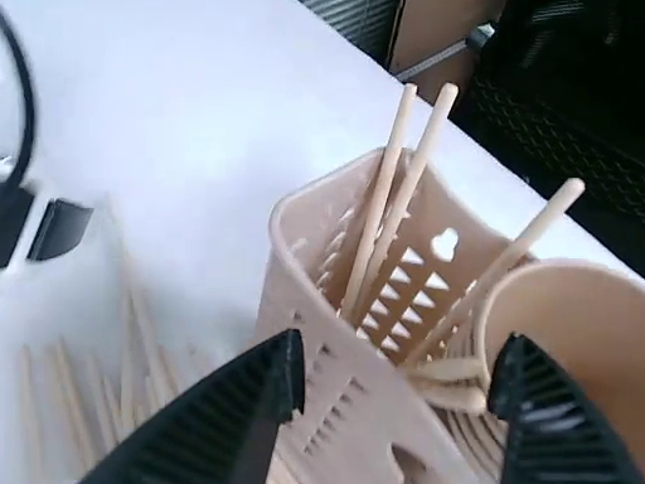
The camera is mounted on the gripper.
[request] Give me the range from the camera to the brown cardboard panel at (452, 8). I need it in centimeters. Number only.
[reply] 115.9
[request] Work out how far point (605, 228) is from the camera's viewpoint. I need it in centimeters. Number only.
[reply] 71.6
[request] Depth to point (105, 185), please. I need it in centimeters. Number only.
[reply] 37.0
[request] Is point (137, 222) nearer than 50 centimetres to the camera or not? Return a boolean.
[reply] True
[request] How much farther away does point (62, 417) sit than point (185, 414) (centimeters)? Number only.
[reply] 18.8
[request] What's the as-the-crow-flies distance from point (185, 414) to point (605, 228) (centimeters)? Number only.
[reply] 72.8
